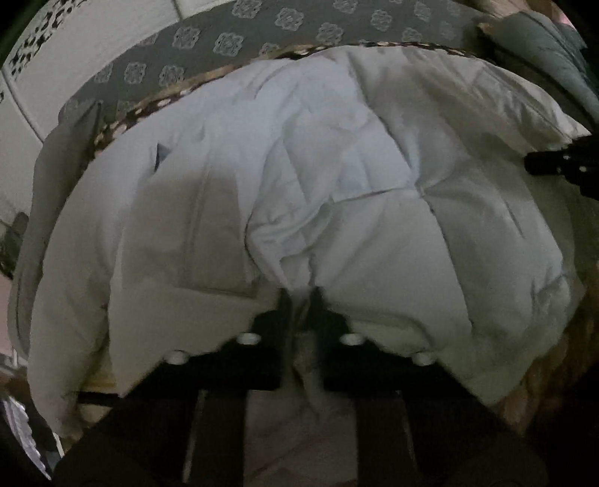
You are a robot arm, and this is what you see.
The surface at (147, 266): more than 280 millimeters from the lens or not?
no

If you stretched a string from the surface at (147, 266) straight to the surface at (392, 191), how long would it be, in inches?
They're about 7.6 inches apart.

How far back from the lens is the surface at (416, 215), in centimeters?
Close to 16.0 centimeters.

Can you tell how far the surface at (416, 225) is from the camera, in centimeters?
About 15.6 centimeters from the camera.

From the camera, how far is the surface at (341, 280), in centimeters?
14.0 centimeters from the camera.

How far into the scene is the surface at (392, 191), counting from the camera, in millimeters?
It's about 172 millimeters away.

